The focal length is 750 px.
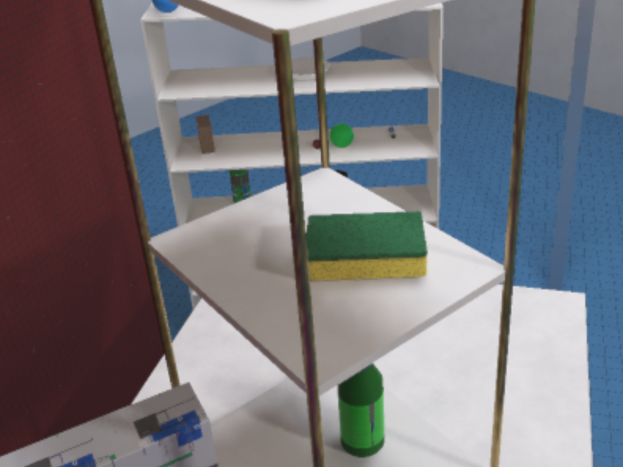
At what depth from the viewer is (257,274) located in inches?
28.52

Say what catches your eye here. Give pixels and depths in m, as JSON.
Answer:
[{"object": "sponge", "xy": [367, 246], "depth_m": 0.699}]

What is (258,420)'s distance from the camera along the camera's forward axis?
0.96 m

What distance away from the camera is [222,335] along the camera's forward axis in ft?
3.65

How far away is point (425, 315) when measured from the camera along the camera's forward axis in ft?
2.15

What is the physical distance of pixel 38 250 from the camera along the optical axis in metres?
1.07

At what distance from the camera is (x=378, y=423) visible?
2.869 ft
